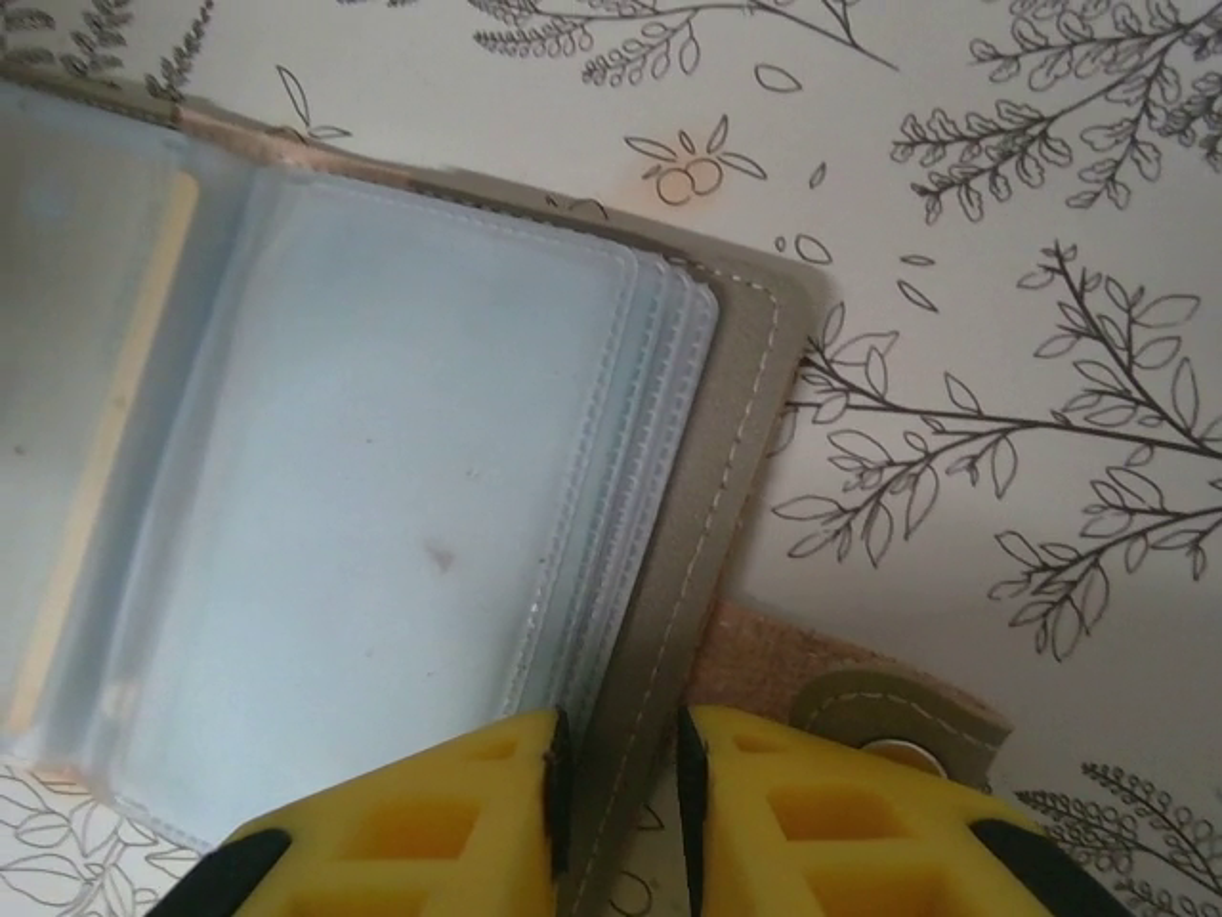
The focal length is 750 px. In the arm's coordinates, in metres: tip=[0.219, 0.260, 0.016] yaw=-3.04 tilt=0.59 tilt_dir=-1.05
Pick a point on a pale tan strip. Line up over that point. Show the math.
Pale tan strip: at (115, 440)
Where the gripper would land: (628, 740)
Error right in the picture ≈ -0.073 m
Error up in the picture ≈ 0.041 m
Picture right, in the arm's axes = (cos(yaw), sin(yaw)) = (cos(-3.04), sin(-3.04)) = (-0.995, -0.101)
Picture up, in the arm's axes = (-sin(yaw), cos(yaw)) = (0.101, -0.995)
Move = error right · picture right + error up · picture up = -0.073 · (-0.995, -0.101) + 0.041 · (0.101, -0.995) = (0.077, -0.033) m
New position = tip + move = (0.219, 0.260) + (0.077, -0.033) = (0.296, 0.227) m
Distance to move = √(0.077² + (-0.033)²) = 0.084 m
Lined up before moving (within 0.02 m)? 0.084 ≥ 0.02, so no
